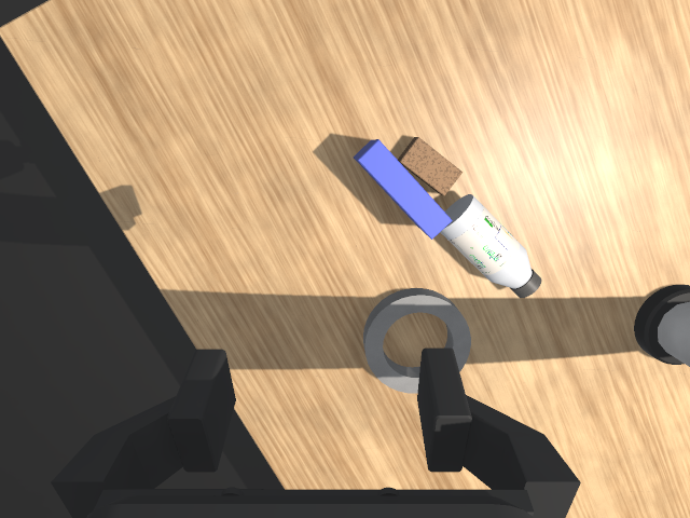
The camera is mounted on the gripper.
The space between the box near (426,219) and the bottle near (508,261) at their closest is 0.009 m.
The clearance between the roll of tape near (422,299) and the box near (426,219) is 0.068 m.
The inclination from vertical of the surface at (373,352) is 90°.
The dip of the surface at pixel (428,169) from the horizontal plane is 0°.
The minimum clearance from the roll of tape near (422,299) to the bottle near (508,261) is 0.044 m.
